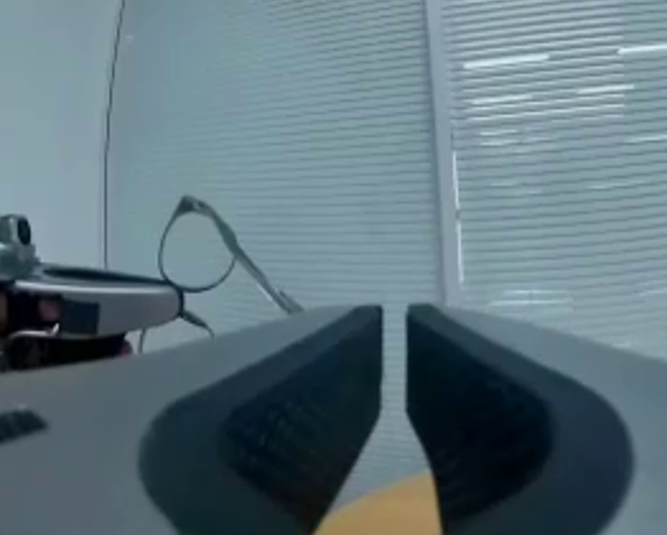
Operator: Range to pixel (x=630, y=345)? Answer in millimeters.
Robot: Estimated at 726 millimeters.
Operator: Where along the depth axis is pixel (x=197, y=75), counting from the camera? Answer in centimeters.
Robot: 99.3 centimeters.
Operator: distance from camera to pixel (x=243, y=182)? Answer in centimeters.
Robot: Looks like 99.4 centimeters.
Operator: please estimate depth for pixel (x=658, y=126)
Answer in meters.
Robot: Approximately 0.596 meters.
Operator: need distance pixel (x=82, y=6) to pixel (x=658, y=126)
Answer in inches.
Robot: Approximately 74.3 inches.
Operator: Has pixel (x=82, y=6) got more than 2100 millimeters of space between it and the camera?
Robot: no
